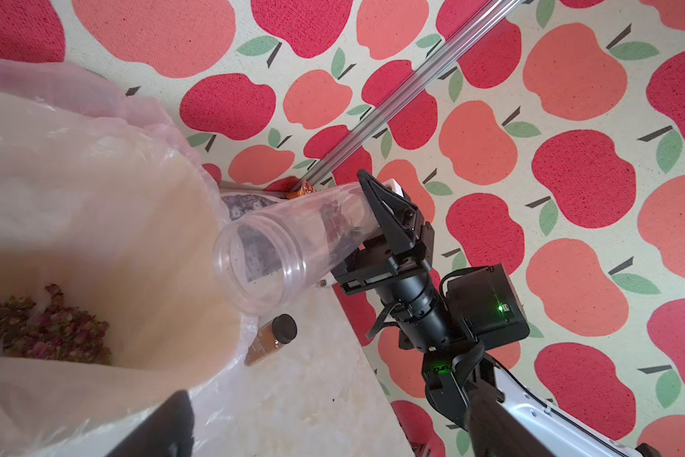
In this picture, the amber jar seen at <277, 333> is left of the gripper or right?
Hmm, left.
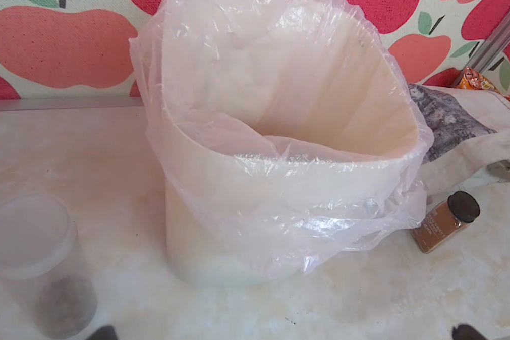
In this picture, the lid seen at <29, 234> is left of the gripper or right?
Hmm, left.
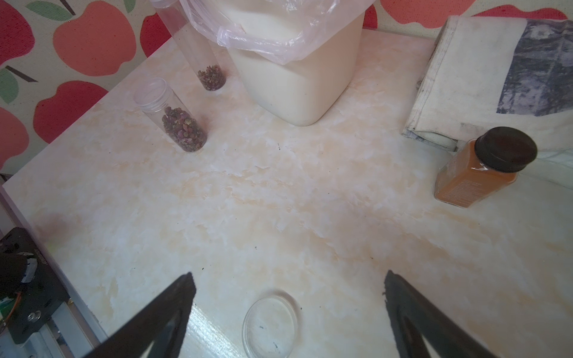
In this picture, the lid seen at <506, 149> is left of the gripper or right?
Hmm, right.
